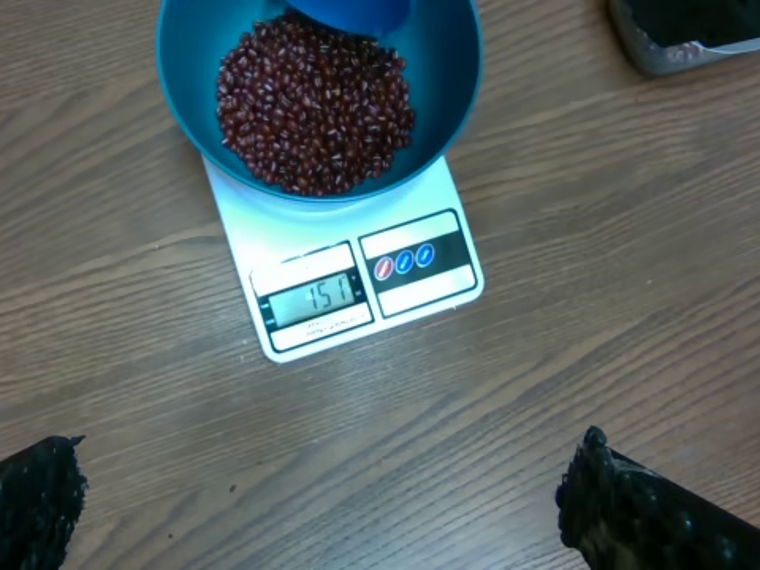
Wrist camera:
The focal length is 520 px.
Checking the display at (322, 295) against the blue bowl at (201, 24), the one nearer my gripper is the display.
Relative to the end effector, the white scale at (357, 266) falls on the right.
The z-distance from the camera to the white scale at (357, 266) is thirty-four centimetres.
